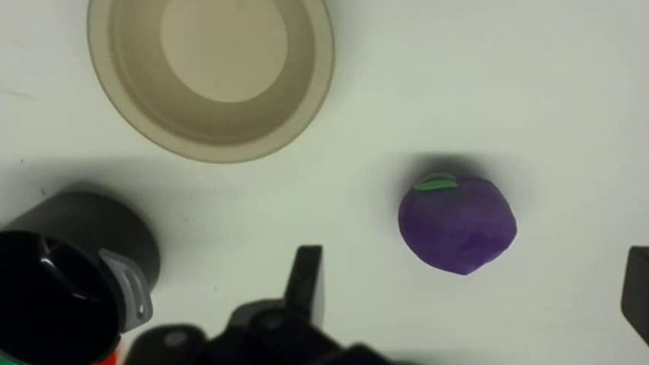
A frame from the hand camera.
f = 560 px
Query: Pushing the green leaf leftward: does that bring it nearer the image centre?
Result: yes
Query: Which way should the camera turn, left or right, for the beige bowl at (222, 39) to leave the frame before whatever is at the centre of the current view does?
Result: right
